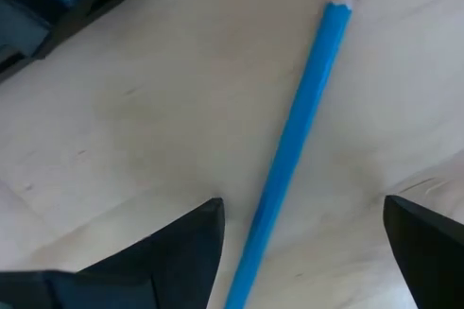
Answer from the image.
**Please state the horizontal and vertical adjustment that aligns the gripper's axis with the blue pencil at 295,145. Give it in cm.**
The sideways and vertical offset from the gripper's axis to the blue pencil at 295,145 is 0.4 centimetres left and 2.6 centimetres up.

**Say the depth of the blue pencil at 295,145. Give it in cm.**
Seen from the camera, the blue pencil at 295,145 lies at a depth of 9.7 centimetres.

